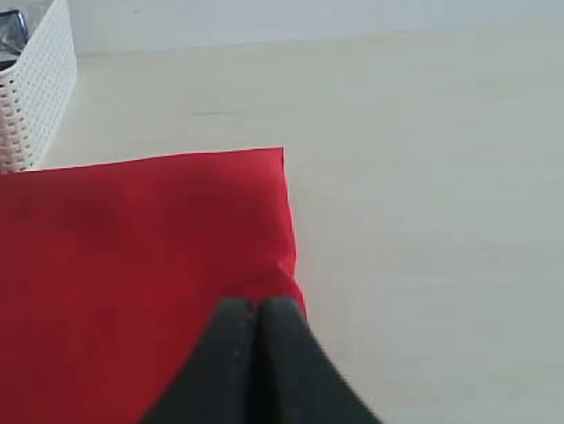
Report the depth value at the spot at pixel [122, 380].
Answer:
34.0cm.
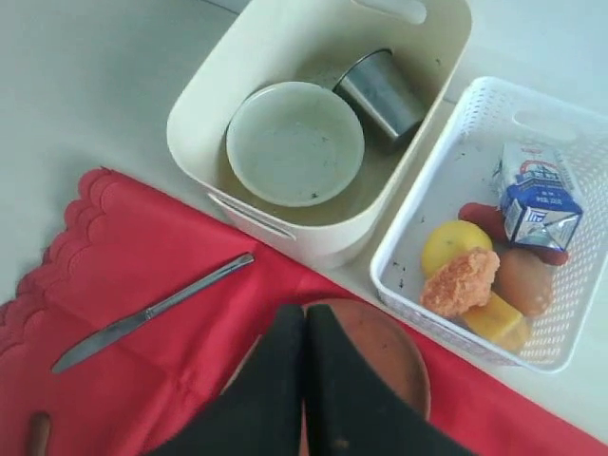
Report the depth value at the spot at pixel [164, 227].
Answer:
46.7cm.
